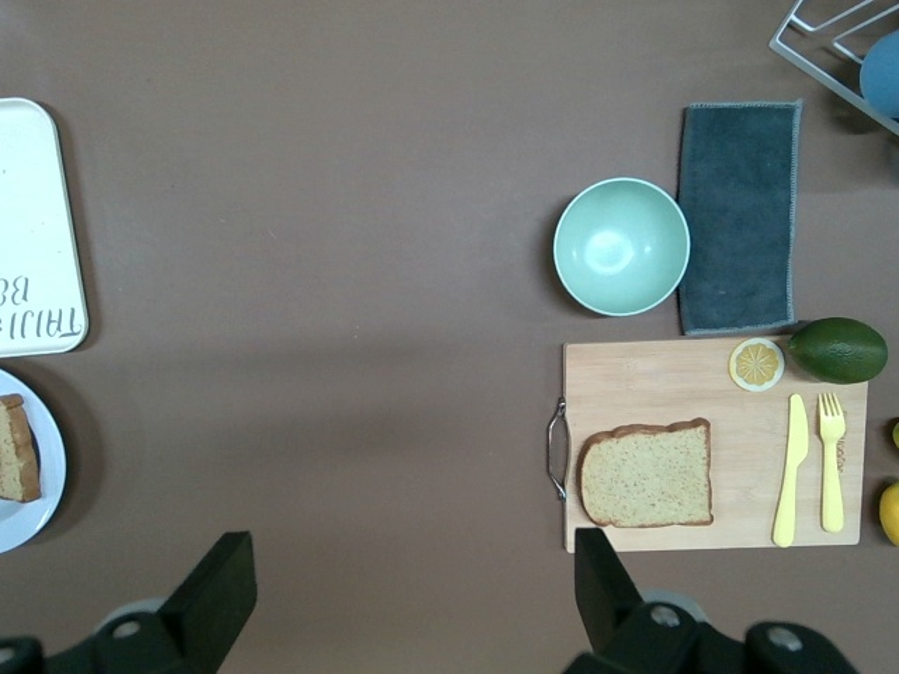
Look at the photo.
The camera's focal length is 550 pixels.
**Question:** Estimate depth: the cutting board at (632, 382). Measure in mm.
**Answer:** Its depth is about 587 millimeters.

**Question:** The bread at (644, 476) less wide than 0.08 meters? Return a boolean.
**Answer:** false

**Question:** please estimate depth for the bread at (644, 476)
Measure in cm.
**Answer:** Its depth is about 59.7 centimeters.

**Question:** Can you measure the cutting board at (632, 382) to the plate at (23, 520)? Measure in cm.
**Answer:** About 67.4 centimeters.

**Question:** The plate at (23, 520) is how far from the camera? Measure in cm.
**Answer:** Close to 58.0 centimeters.

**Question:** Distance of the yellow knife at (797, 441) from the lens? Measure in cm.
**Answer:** I'd say 59.2 centimeters.

